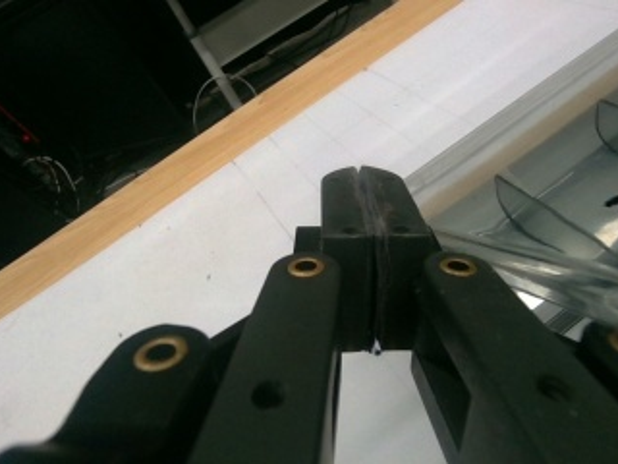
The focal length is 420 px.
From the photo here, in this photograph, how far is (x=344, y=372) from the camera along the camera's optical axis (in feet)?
0.574

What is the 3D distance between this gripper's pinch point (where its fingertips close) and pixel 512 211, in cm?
10.4

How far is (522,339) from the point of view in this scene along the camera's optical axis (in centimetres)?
5.9

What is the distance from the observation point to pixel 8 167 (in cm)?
144.3

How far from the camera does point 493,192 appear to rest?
175 mm

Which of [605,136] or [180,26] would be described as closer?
[605,136]

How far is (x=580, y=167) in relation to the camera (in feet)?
0.604

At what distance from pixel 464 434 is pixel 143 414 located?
0.151ft

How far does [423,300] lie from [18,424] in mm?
247

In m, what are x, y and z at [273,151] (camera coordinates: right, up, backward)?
(-0.024, 0.056, -0.294)

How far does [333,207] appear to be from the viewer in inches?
4.02

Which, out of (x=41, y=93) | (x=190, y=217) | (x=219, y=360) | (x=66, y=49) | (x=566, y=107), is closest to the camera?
(x=219, y=360)

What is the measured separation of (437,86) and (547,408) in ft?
0.835

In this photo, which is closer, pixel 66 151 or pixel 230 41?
pixel 230 41

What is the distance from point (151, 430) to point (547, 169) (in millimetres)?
193

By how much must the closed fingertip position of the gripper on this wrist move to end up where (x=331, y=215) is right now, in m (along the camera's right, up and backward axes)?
(-0.007, -0.001, 0.009)

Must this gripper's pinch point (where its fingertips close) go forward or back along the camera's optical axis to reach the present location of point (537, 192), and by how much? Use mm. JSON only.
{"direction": "forward", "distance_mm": 79}

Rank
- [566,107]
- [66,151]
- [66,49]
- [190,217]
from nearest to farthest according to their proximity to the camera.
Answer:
[566,107]
[190,217]
[66,49]
[66,151]

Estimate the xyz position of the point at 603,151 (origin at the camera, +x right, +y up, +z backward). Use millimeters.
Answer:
(136, 37, -184)

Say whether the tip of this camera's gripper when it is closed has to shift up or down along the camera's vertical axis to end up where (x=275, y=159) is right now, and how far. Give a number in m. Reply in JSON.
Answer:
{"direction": "up", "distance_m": 0.045}

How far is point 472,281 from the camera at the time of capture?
2.91 inches

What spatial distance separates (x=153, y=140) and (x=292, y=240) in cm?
154.8

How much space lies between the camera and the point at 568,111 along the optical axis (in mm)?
169

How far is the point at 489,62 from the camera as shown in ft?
0.854

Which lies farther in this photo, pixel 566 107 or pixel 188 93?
pixel 188 93

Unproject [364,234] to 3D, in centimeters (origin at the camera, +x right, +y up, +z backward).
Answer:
(1.2, -0.1, -9.0)

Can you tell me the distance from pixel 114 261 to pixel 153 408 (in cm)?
25.8
